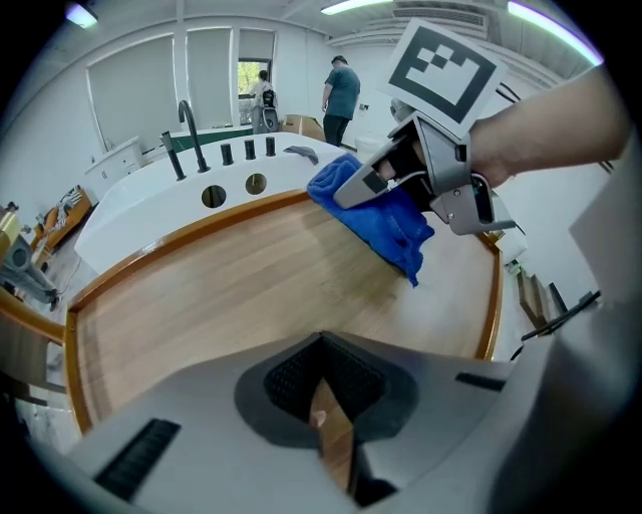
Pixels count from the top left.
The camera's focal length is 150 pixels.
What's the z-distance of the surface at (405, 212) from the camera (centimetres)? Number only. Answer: 14.3
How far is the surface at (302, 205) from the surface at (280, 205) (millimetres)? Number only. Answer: 29
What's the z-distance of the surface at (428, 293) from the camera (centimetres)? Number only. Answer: 14.5
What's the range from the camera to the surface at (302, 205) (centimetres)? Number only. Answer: 19.0
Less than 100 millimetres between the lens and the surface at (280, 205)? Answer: No
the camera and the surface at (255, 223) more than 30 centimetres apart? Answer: No
